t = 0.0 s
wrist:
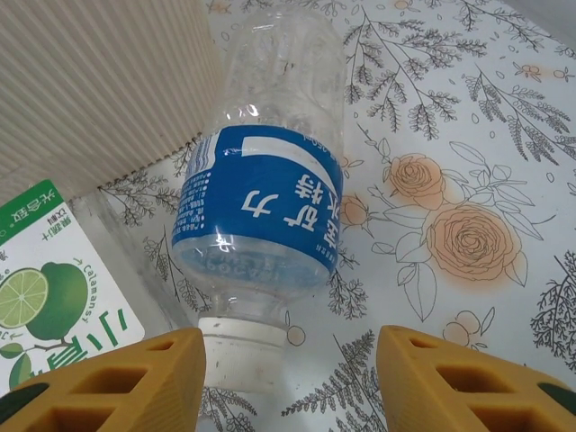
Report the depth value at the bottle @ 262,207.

11.4cm.

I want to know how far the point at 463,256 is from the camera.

16.0cm.

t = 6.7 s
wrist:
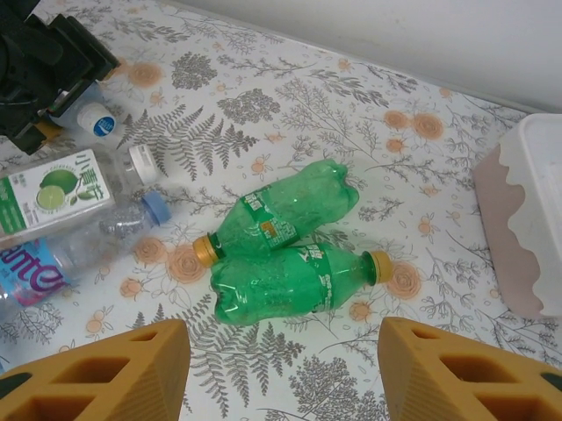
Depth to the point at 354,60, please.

46.6cm.

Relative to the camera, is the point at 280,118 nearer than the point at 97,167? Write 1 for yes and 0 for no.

0

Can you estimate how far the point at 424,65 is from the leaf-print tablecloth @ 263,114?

26.3cm.

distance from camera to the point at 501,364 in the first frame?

7.0cm.

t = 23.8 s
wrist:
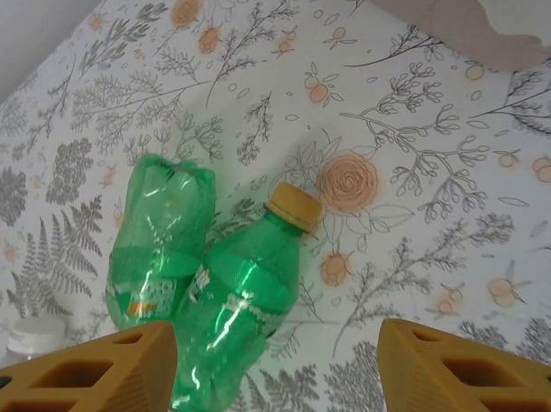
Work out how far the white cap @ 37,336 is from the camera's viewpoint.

28.7cm.

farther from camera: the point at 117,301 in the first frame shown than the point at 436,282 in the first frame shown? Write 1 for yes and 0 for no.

0

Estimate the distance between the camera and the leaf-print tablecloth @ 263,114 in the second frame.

41.9cm.

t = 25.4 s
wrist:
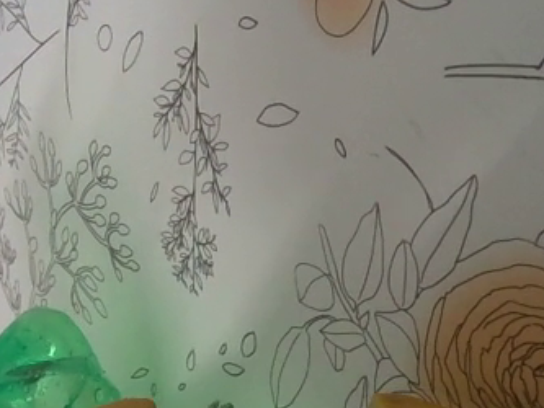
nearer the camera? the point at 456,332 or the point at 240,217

The point at 456,332.

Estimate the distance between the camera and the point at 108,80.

15.0cm.

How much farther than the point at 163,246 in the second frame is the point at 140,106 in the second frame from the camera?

6.5cm.

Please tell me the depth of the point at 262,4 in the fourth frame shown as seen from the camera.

11.2cm.

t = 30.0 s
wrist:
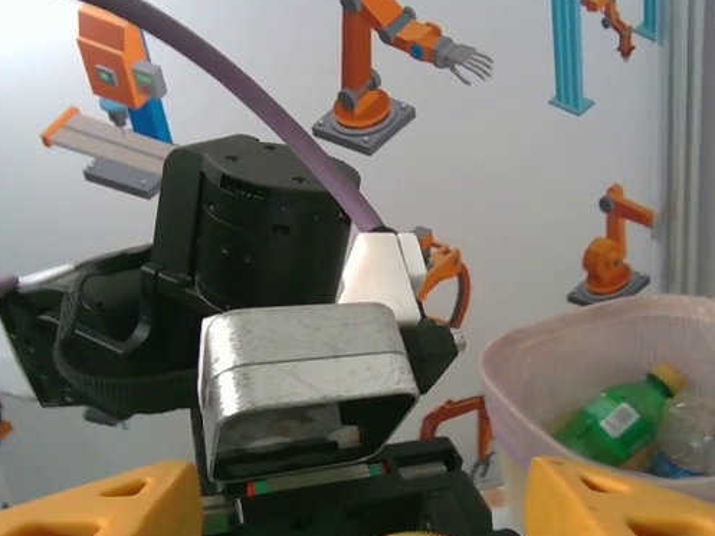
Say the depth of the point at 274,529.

14.3cm.

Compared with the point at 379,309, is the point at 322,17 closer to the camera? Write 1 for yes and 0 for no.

0

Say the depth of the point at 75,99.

61.8cm.

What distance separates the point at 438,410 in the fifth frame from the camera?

80.9cm.

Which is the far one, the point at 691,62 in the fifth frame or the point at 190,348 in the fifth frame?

The point at 691,62 in the fifth frame.

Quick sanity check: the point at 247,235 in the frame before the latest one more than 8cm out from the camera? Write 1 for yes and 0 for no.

1

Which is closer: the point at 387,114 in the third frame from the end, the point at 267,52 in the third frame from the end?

The point at 387,114 in the third frame from the end.

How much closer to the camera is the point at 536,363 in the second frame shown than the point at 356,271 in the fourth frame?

4.1cm.

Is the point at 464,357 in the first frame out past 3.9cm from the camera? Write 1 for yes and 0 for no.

1

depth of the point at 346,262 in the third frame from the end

22.8cm.

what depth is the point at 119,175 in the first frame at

20.3cm.

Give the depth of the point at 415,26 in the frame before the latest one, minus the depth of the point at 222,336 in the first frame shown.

-2.3cm.

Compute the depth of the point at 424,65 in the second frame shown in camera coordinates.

50.2cm.

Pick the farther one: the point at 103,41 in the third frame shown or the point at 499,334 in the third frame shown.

The point at 103,41 in the third frame shown.

